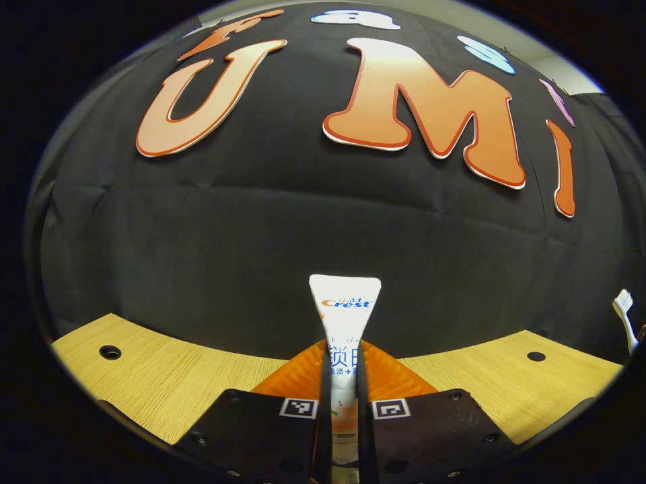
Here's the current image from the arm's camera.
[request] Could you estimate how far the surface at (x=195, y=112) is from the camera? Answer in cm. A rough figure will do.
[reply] 25 centimeters
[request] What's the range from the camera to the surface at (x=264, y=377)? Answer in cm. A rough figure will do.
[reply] 28 centimeters
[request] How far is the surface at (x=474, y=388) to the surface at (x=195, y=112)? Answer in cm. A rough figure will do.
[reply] 72 centimeters
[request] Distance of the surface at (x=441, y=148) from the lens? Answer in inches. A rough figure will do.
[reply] 10 inches
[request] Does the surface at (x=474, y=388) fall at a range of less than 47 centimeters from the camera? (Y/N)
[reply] Y
